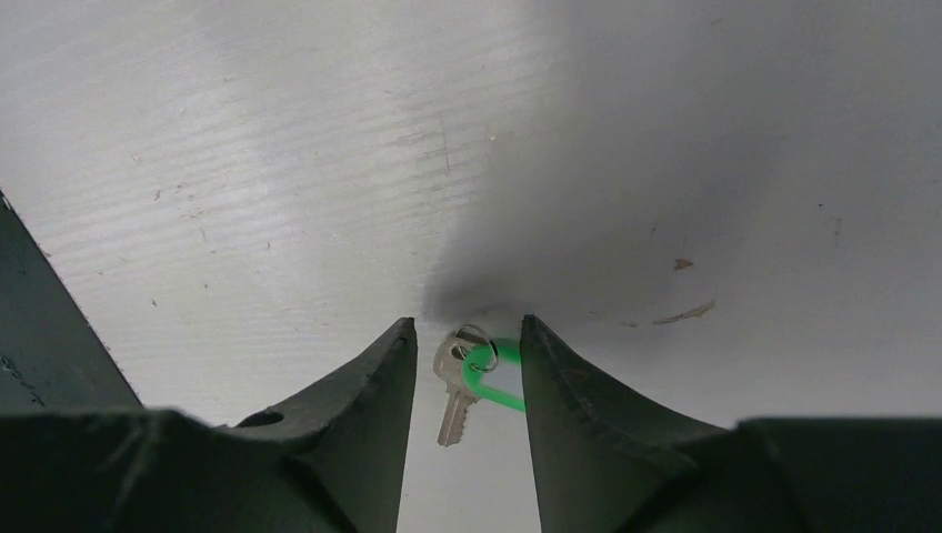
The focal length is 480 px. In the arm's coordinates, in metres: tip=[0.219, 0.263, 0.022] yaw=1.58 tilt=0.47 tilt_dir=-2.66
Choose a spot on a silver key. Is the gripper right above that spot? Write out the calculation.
Silver key: pixel (459, 343)
Going straight down, the gripper lands at: (472, 316)
Gap right in the image ≈ -0.005 m
Gap up in the image ≈ -0.010 m
Image right, in the arm's axes = (cos(yaw), sin(yaw)) = (cos(1.58), sin(1.58)) = (-0.009, 1.000)
Image up, in the arm's axes = (-sin(yaw), cos(yaw)) = (-1.000, -0.009)
Move = gap right × image right + gap up × image up = -0.005 × (-0.009, 1.000) + (-0.010) × (-1.000, -0.009) = (0.010, -0.005) m
New position = tip + move = (0.219, 0.263) + (0.010, -0.005) = (0.229, 0.258) m
Length of the move = √(0.010² + (-0.005)²) = 0.011 m
Lined up (within 0.02 m)? 0.011 < 0.02, so yes
